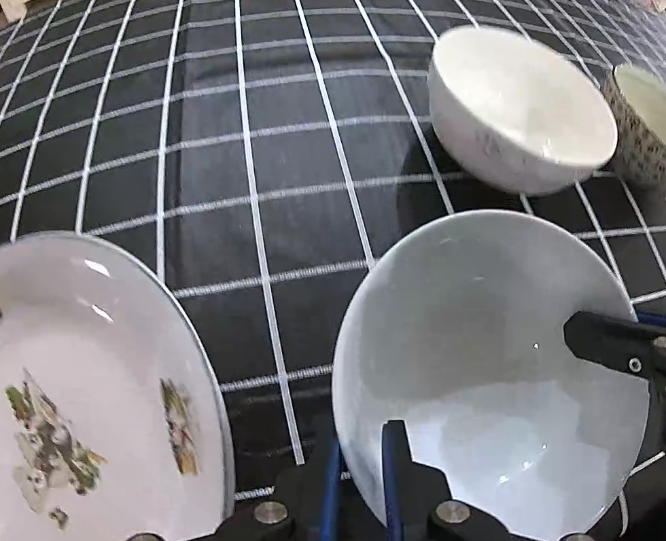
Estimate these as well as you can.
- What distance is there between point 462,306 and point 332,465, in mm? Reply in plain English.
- Around 73 millimetres.
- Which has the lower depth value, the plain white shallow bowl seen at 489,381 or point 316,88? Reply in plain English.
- That would be the plain white shallow bowl seen at 489,381.
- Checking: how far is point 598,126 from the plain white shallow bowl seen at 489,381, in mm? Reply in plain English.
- Close to 159 millimetres.
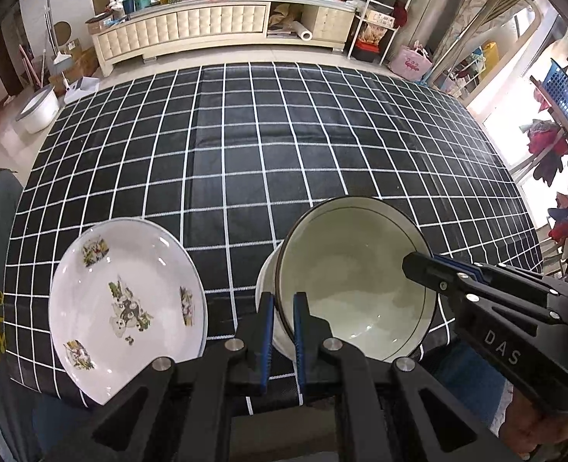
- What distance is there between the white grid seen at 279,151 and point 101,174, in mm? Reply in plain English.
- Around 253 millimetres.
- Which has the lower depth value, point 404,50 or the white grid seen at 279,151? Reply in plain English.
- That would be the white grid seen at 279,151.
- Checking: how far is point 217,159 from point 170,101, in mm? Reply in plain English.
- Close to 170 millimetres.
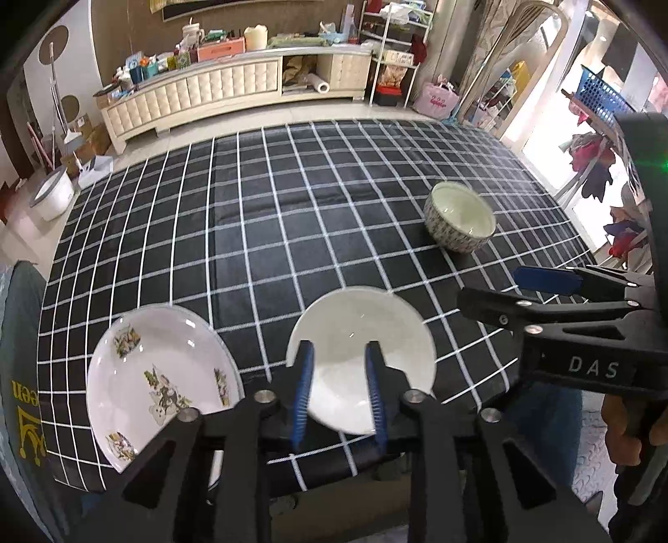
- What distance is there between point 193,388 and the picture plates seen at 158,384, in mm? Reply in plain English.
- Around 39 millimetres.
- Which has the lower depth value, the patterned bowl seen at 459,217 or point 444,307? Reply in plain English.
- That would be point 444,307.
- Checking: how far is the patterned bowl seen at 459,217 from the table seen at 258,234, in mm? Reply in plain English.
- Close to 281 millimetres.
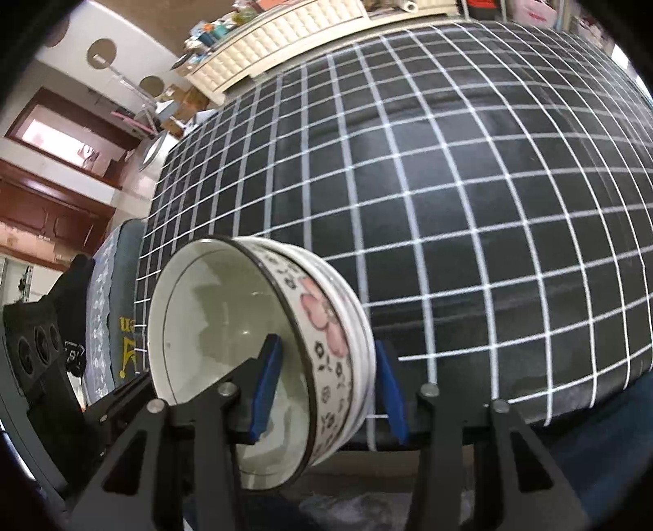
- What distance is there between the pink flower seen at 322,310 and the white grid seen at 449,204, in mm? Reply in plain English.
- Around 160 millimetres.
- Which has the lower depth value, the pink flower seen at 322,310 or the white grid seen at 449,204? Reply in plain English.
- That would be the pink flower.
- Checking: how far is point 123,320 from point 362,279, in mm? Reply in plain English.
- Close to 671 millimetres.
